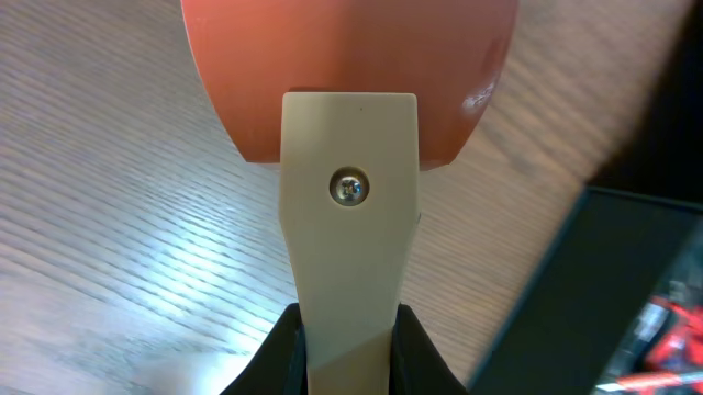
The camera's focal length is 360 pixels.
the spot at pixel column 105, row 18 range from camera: 0.182 metres.
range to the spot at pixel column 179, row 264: 0.212 metres.
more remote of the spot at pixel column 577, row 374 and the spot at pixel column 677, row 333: The spot at pixel column 677, row 333.
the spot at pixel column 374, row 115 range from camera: 0.067 metres.
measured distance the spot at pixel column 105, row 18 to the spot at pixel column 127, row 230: 0.114 metres.
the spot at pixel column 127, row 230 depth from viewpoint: 0.203 metres.
